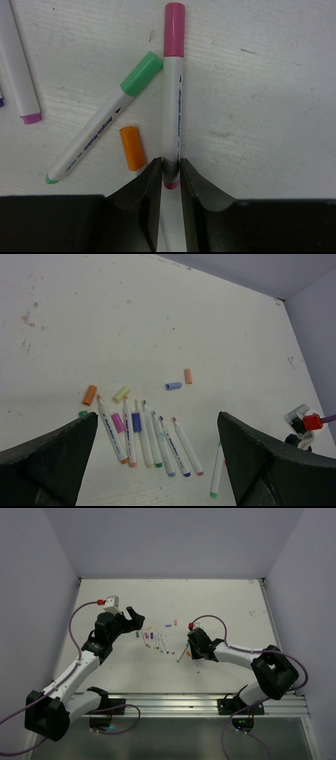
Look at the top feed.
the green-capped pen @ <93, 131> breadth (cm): 1.3
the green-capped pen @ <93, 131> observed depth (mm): 145
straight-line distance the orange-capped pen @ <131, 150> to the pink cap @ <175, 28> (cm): 8.4
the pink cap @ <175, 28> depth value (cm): 12.4
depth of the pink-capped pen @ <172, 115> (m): 0.137
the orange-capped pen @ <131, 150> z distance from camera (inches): 5.8
